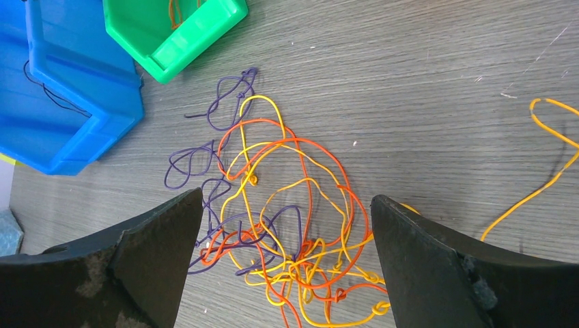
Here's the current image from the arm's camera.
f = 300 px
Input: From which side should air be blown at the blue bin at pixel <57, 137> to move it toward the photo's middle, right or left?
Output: left
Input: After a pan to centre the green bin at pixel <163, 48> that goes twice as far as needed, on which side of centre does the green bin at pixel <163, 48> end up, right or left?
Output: right
